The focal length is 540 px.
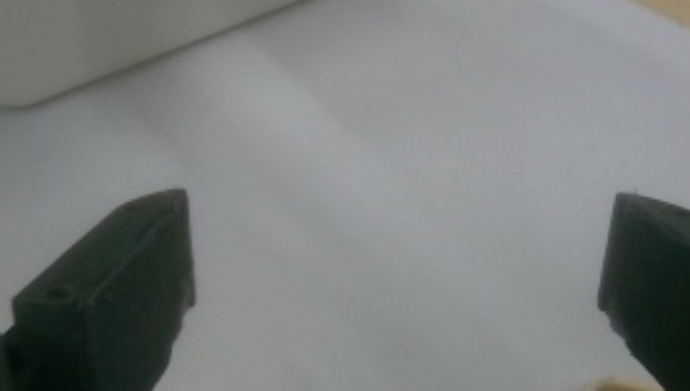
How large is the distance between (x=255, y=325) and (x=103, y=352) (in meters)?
0.15

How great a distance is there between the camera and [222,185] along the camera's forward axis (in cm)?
26.3

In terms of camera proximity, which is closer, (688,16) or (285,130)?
(285,130)

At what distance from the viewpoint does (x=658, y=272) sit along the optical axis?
83 mm

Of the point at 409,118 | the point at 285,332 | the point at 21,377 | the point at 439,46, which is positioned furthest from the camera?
the point at 439,46

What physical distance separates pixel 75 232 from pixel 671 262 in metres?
0.24

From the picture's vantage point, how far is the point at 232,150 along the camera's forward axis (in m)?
0.28

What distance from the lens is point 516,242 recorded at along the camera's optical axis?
0.793 feet

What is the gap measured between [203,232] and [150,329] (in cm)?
16.9

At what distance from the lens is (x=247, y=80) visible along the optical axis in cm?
31.3

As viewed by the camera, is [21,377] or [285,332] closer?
[21,377]

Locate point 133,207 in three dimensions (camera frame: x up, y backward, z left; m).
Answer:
(-0.002, -0.088, 0.034)

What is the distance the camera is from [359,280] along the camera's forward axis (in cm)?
22.9

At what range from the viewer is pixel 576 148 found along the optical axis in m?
0.28

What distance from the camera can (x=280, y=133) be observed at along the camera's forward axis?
0.29 metres

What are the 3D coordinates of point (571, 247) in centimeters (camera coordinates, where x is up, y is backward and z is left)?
(-2.3, -24.0, -10.1)

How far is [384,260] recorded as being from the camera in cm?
23.6

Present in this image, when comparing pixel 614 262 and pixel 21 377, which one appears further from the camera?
pixel 614 262

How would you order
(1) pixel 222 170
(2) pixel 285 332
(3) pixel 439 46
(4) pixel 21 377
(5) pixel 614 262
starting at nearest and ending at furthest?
(4) pixel 21 377
(5) pixel 614 262
(2) pixel 285 332
(1) pixel 222 170
(3) pixel 439 46

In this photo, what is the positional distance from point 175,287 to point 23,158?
232 millimetres

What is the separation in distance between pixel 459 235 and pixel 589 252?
57 millimetres

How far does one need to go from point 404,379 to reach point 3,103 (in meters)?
0.25

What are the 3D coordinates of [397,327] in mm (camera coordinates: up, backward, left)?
(-52, -216, -21)
